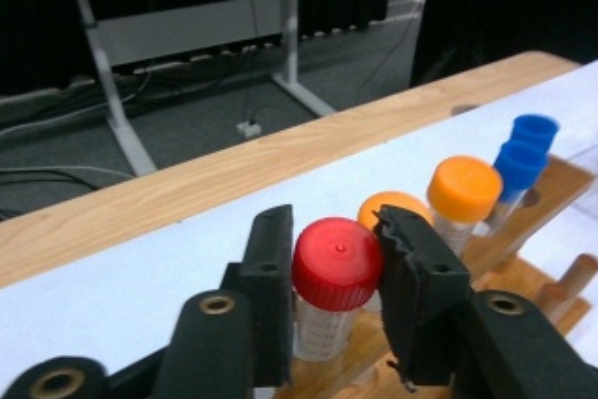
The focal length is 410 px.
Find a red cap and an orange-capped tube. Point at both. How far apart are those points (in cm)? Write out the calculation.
Red cap: pixel (337, 263), depth ~ 8.5 cm
Orange-capped tube: pixel (466, 186), depth ~ 12.5 cm
Offset across the image ~ 4.8 cm
Depth offset = 12.5 - 8.5 = 4.0 cm
Total distance = sqrt(offset across the image**2 + depth offset**2) = sqrt(4.8**2 + 4.0**2) = 6.2 cm
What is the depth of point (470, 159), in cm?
13.3
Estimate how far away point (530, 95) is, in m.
0.46
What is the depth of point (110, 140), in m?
1.54
